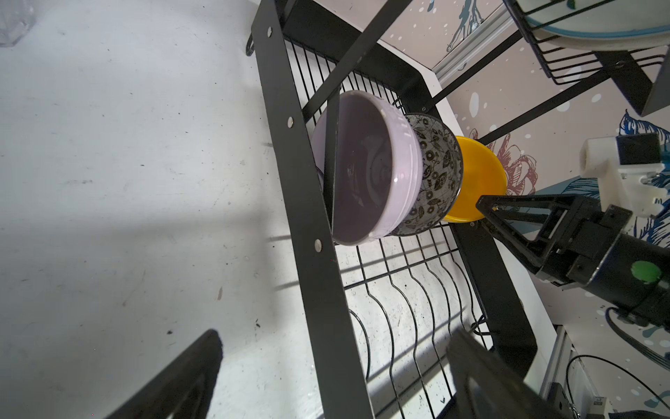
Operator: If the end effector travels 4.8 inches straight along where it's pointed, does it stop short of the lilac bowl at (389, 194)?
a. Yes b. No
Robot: b
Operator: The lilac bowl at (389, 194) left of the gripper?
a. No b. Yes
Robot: a
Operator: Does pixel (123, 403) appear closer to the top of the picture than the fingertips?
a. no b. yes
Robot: a
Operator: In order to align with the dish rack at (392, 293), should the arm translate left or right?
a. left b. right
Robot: b
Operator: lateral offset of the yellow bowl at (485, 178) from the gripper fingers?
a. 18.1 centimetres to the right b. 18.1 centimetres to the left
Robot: a
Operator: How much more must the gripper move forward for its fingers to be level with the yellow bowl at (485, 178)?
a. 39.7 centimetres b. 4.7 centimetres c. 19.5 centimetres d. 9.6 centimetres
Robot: c
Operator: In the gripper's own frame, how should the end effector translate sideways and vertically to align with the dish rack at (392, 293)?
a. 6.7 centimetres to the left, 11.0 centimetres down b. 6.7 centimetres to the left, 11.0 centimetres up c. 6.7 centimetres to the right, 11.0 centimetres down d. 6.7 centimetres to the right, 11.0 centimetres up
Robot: c
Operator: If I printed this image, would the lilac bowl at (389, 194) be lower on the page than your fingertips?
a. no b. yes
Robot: a
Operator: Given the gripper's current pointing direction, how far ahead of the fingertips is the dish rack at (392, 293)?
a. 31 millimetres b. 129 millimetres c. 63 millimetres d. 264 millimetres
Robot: b
